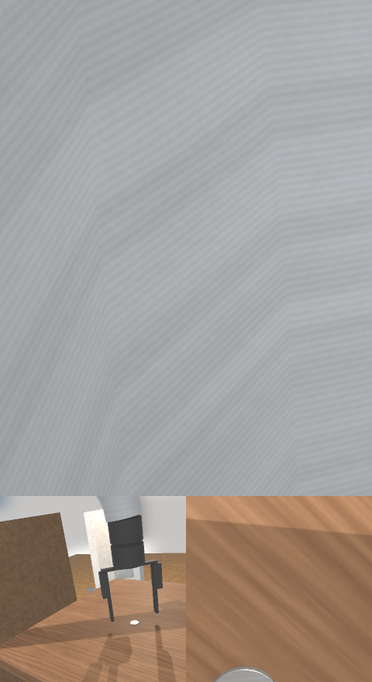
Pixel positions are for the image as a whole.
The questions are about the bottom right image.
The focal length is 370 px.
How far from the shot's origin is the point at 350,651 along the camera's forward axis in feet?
0.35

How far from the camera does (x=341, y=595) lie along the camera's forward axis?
0.10m

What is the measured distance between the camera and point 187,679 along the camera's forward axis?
0.11m

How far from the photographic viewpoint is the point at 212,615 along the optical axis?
10.1 cm

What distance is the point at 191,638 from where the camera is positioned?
4.04 inches
